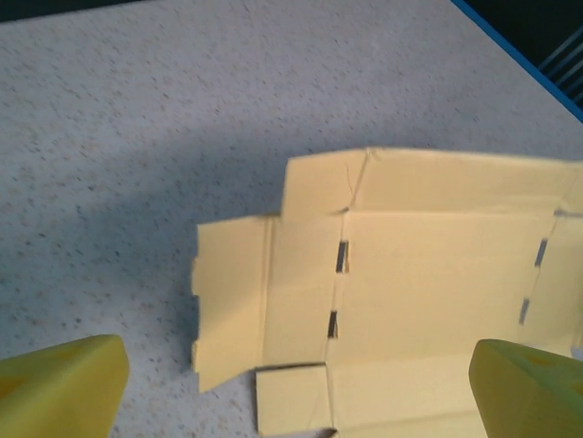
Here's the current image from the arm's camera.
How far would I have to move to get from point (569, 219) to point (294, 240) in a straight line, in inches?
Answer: 7.4 inches
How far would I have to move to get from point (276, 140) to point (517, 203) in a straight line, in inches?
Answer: 7.6 inches
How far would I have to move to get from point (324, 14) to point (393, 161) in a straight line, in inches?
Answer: 13.4 inches
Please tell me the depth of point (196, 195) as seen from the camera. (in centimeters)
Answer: 27.9 centimeters
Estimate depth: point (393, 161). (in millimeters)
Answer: 190 millimeters
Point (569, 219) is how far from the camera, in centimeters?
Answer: 24.3 centimeters
